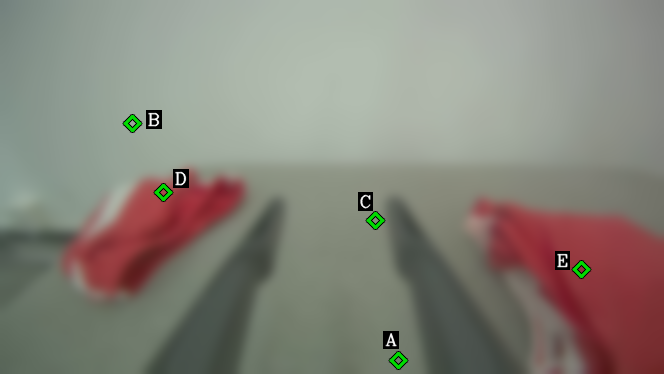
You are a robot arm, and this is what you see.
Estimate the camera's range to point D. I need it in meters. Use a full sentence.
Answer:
The photo places point D at a depth of 0.309 m.
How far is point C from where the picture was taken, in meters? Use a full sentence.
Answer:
The distance between the lens and point C is 0.306 m.
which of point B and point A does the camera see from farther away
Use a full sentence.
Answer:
Measured from the camera, the farther of point B and point A is point B.
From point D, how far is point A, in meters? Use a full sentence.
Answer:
The segment joining point D and point A has a length of 0.317 m.
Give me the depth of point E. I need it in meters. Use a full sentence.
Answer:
Point E has a depth from the camera of 0.200 m.
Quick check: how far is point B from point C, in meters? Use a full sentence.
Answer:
From point B to point C it is 0.655 m.
